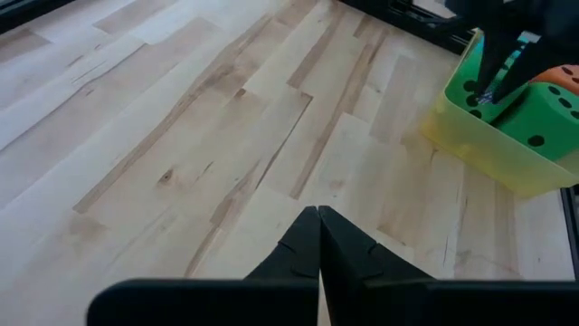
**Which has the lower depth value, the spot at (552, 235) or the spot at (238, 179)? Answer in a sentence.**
The spot at (238, 179) is closest.

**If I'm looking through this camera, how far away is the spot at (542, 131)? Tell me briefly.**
Estimated at 37.4 centimetres.

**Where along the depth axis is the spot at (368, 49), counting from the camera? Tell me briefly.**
Looks like 49.5 centimetres.

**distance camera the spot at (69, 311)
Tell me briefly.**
21.7 centimetres from the camera.

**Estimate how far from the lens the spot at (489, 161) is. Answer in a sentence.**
It's 37.3 centimetres away.

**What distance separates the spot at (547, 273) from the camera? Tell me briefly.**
About 32.4 centimetres from the camera.

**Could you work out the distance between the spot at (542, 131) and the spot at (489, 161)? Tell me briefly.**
Best guess: 7.9 centimetres.

